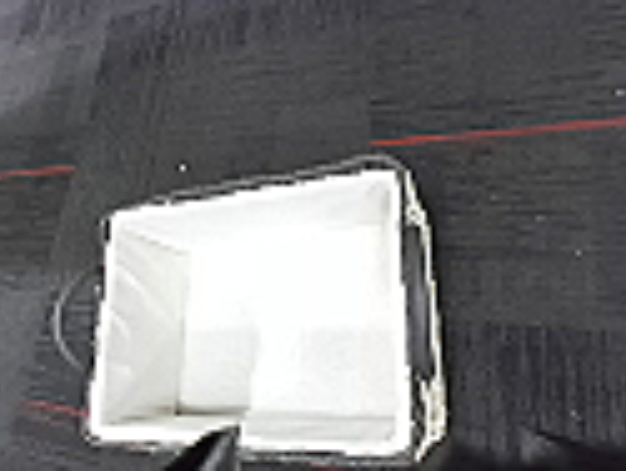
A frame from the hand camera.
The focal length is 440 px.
how far is it the surface at x=423, y=112 to the surface at x=67, y=343
Best guess: 72.6 cm.
What is the distance between the camera and the surface at x=292, y=443?
It's about 40.2 cm away.
How far away does the surface at x=423, y=112 sit from the point where this was shot?
62.7 cm, roughly.
Which one is farther, camera-wise: the surface at x=67, y=343 or the surface at x=277, y=378?
Probably the surface at x=67, y=343.
How much extra distance from the camera does the surface at x=92, y=248 have compared with the surface at x=418, y=388?
It's 43.3 cm deeper.
Please determine how far apart the surface at x=292, y=443 and the surface at x=418, y=388 are.
Around 12.7 cm.
Depth estimate for the surface at x=443, y=72, please.
I'd estimate 63.2 cm.
Judging from the image, how far is the surface at x=92, y=248 from the surface at x=277, y=378?
Estimated: 46.1 cm.
